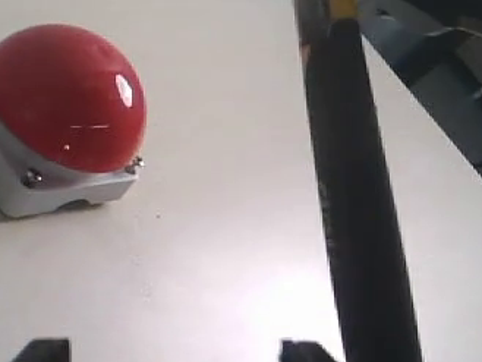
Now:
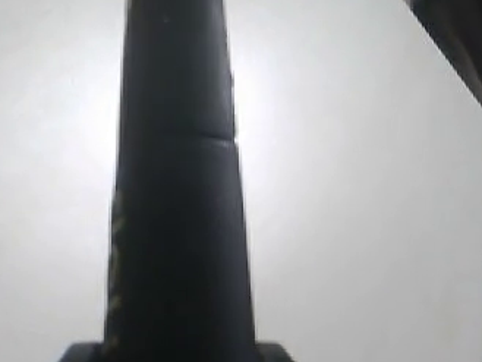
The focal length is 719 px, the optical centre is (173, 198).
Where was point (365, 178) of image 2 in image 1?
[477, 340]
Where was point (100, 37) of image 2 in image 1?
[275, 203]
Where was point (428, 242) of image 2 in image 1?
out of view
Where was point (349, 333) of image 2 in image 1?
out of view
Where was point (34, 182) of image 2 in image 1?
[233, 279]
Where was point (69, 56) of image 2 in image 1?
[255, 211]
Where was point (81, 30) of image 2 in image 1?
[263, 197]
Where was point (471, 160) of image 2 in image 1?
out of view
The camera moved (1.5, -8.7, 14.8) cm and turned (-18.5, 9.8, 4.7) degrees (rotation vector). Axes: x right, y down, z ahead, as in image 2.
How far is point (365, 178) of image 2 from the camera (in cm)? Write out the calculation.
In image 1: (477, 340)
Lens distortion: small
Without the rotation = (477, 340) rotated by (18.5, -9.8, -4.7) degrees = (339, 85)
Shift in y = 85 - 178 = -93 px
Pixels from centre = 85 - 198 = -113 px
Depth = (focal length * move down - pixels from centre * move ahead) / shift = (719 * (-8.7) - (-113) * 14.8) / (-93) = (-6255.3 - (-1672.4)) / (-93) = -4582.9 / (-93) = 49.3 cm
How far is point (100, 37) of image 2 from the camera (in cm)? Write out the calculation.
In image 1: (275, 203)
Lens distortion: small
Without the rotation = (275, 203) rotated by (18.5, -9.8, -4.7) degrees = (143, -40)
Shift in y = -40 - 37 = -77 px
Pixels from centre = -40 - 198 = -238 px
Depth = (focal length * move down - pixels from centre * move ahead) / shift = (719 * (-8.7) - (-238) * 14.8) / (-77) = (-6255.3 - (-3522.4)) / (-77) = -2732.9 / (-77) = 35.5 cm
